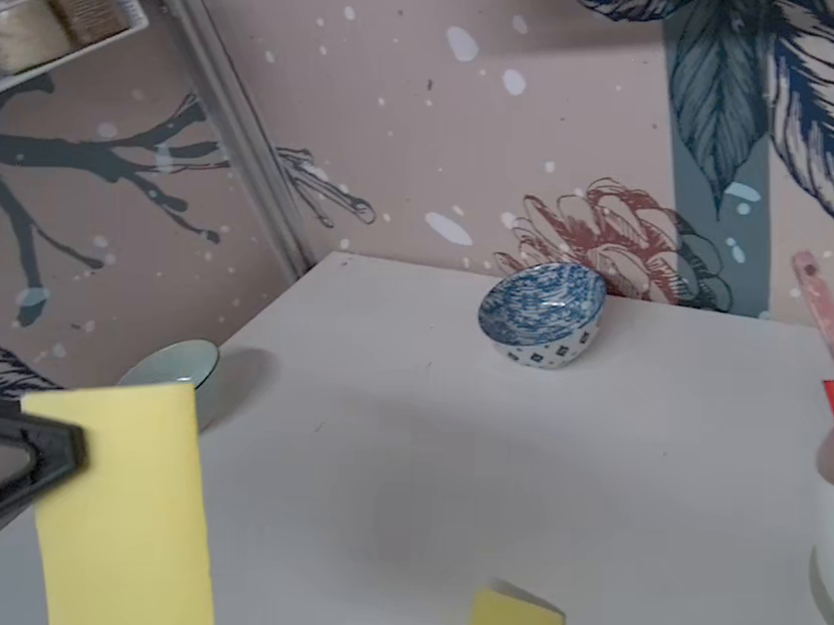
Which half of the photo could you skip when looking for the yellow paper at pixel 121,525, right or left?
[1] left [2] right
2

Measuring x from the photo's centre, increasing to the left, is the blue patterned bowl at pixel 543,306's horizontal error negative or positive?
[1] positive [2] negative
2

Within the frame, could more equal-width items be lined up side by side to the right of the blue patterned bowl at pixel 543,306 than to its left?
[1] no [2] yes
1

